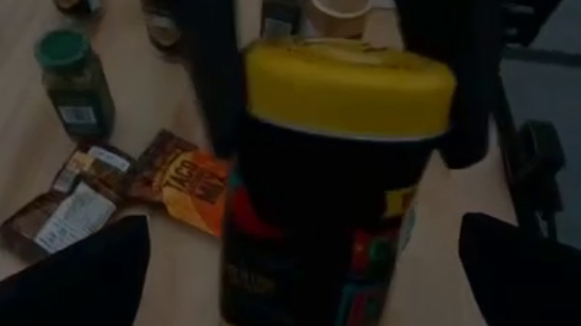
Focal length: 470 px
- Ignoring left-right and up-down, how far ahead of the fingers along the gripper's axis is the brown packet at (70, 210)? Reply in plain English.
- Ignoring sideways offset, the brown packet at (70, 210) is ahead of the fingertips along the gripper's pointing direction by 26.5cm.
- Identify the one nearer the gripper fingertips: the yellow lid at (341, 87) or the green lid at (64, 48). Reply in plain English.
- The jaws are nearer to one of the yellow lid at (341, 87) and the green lid at (64, 48), namely the yellow lid.
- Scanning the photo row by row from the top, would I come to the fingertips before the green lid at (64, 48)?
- No.
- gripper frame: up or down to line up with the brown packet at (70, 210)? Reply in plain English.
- For pointing at the brown packet at (70, 210), the required vertical shift in the end effector's frame is down.
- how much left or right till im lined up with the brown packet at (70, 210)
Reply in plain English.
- The side offset from the fingertips to the brown packet at (70, 210) works out to 17.9cm left.
